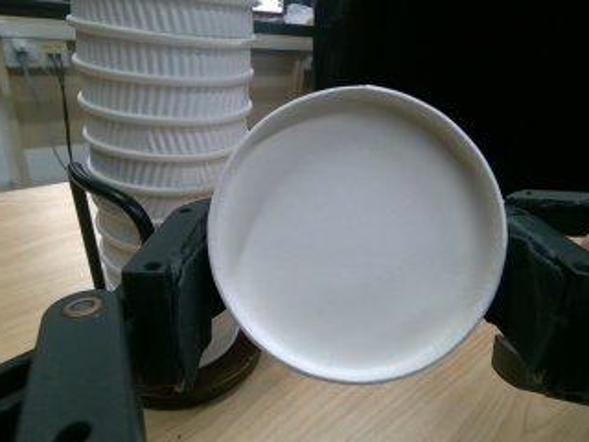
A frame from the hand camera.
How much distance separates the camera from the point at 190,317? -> around 8.1 cm
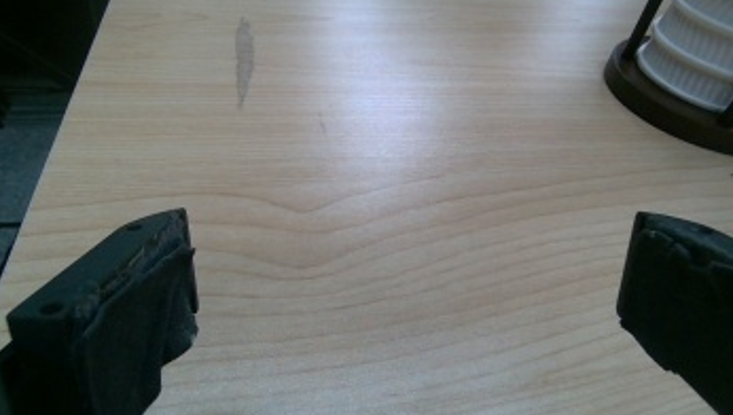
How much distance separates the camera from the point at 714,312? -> around 7.2 cm
